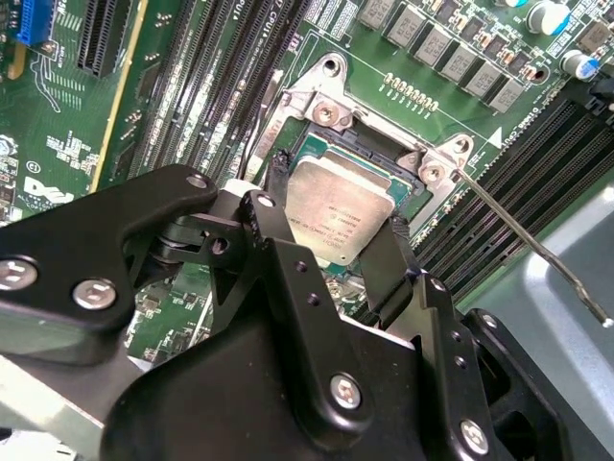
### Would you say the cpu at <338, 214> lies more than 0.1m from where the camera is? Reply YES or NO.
YES

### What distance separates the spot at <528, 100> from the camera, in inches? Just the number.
5.1

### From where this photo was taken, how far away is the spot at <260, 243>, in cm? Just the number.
9.5

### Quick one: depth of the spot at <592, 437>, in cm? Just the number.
8.8

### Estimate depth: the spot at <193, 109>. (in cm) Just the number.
13.1

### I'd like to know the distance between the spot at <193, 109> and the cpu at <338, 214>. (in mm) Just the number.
65

